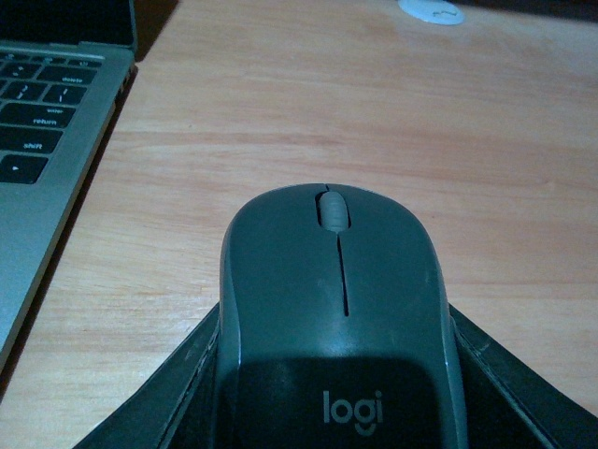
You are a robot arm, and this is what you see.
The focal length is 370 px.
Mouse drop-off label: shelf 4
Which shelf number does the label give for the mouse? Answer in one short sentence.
The label gives shelf 4.
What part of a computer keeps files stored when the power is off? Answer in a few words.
The storage drive
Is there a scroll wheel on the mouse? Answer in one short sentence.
Yes, the mouse has a scroll wheel.
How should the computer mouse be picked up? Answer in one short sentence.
Grip it gently by its sides and avoid squeezing too hard.
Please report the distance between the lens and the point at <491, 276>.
164mm
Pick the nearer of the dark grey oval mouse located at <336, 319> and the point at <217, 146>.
The dark grey oval mouse located at <336, 319>
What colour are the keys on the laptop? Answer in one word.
Black
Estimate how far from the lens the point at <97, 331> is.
124mm
